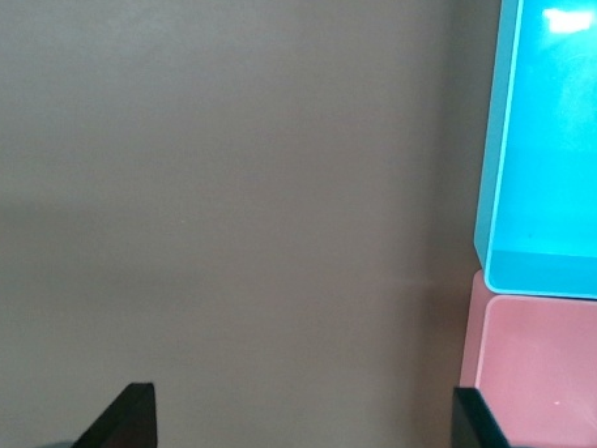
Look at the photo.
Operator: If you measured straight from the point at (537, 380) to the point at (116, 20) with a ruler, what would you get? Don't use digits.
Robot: sixty centimetres
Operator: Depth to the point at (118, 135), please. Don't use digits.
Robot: fifty-five centimetres
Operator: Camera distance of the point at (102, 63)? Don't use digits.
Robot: fifty-four centimetres
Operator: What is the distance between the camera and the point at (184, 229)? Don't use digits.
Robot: fifty-seven centimetres
